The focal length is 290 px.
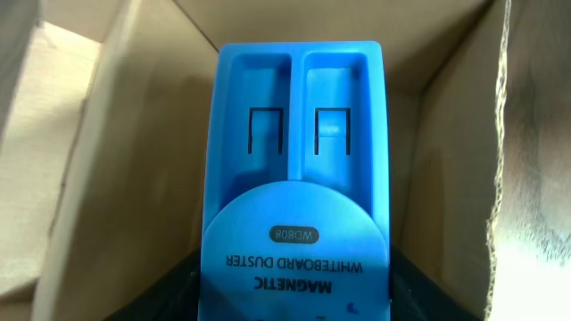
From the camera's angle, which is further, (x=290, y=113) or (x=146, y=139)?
(x=146, y=139)

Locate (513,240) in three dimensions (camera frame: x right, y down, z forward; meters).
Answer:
(0.130, 0.046, 0.165)

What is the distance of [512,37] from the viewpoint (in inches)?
7.15

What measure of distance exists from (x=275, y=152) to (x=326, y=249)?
0.030 meters

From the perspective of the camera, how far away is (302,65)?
0.083m

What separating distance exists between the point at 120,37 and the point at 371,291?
12.7cm

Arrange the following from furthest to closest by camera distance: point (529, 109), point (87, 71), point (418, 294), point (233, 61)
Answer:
point (87, 71), point (529, 109), point (233, 61), point (418, 294)

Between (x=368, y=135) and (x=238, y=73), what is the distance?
43 millimetres

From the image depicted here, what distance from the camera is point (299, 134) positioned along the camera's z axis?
3.05 inches

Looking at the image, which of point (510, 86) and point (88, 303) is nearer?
point (88, 303)

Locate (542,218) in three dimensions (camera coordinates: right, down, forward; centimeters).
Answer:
(14.6, 3.3, 16.5)

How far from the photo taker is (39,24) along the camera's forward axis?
0.621ft

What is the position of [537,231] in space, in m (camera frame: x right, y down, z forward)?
(0.143, 0.040, 0.164)

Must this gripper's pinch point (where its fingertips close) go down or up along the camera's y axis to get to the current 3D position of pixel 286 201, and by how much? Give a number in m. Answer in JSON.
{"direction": "up", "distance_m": 0.023}

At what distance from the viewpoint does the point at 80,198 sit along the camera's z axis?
0.352 ft

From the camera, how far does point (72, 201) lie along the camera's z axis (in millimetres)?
106

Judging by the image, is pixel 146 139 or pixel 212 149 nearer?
pixel 212 149

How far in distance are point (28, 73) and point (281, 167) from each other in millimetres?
206

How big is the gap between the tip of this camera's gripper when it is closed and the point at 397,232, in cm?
10.3

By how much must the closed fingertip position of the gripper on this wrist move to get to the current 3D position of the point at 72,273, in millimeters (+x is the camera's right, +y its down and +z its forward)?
(-80, 9, 13)

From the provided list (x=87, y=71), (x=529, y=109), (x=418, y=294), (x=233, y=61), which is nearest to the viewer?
(x=418, y=294)

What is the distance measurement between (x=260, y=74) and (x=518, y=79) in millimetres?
177

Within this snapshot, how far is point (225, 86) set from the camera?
8.5 cm

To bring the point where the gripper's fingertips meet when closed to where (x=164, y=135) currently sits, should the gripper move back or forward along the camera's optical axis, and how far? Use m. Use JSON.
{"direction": "forward", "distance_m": 0.048}

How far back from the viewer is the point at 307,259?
0.072 m

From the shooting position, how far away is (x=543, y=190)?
0.546 feet

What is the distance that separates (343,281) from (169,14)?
136 mm
